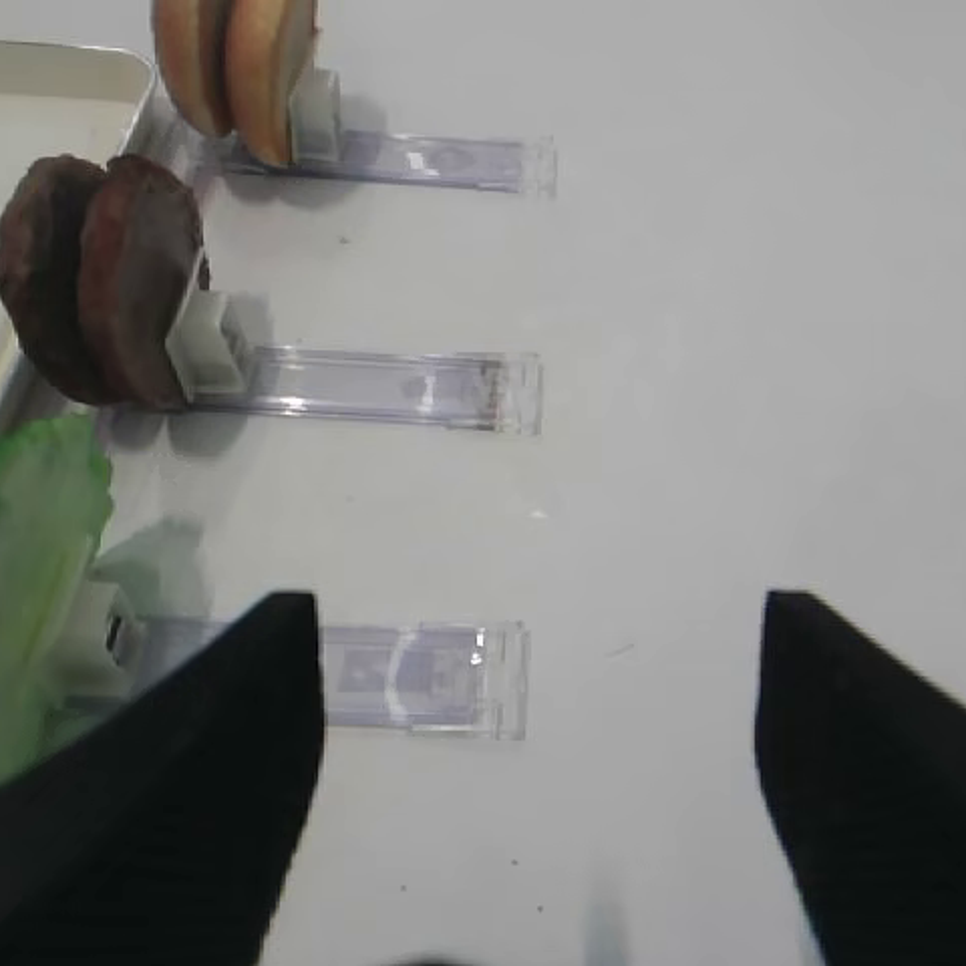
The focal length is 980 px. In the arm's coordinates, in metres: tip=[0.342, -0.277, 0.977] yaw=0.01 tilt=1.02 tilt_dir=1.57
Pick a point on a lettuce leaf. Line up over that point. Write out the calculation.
Lettuce leaf: pixel (17, 584)
Where the gripper would land: (517, 956)
Offset right in the picture ~ -0.135 m
Offset up in the picture ~ 0.076 m
Picture right, in the arm's axes = (cos(yaw), sin(yaw)) = (cos(0.01), sin(0.01)) = (1.000, 0.010)
Picture up, in the arm's axes = (-sin(yaw), cos(yaw)) = (-0.010, 1.000)
Move = offset right * picture right + offset up * picture up = -0.135 * (1.000, 0.010) + 0.076 * (-0.010, 1.000) = (-0.136, 0.075) m
Goal = tip + move = (0.342, -0.277) + (-0.136, 0.075) = (0.206, -0.202) m
Distance to move = sqrt((-0.136)**2 + 0.075**2) = 0.155 m
Lined up already (within 0.02 m)? 0.155 >= 0.02, so no
